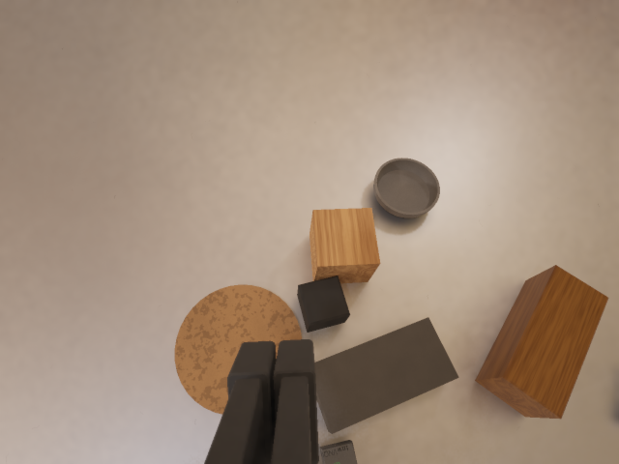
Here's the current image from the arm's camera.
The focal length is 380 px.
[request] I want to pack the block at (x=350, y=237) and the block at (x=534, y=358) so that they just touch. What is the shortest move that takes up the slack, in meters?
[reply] 0.101
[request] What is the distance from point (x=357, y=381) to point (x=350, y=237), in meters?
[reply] 0.095
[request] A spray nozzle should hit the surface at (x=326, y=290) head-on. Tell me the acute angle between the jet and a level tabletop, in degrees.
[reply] 90
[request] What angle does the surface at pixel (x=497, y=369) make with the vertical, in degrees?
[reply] 0
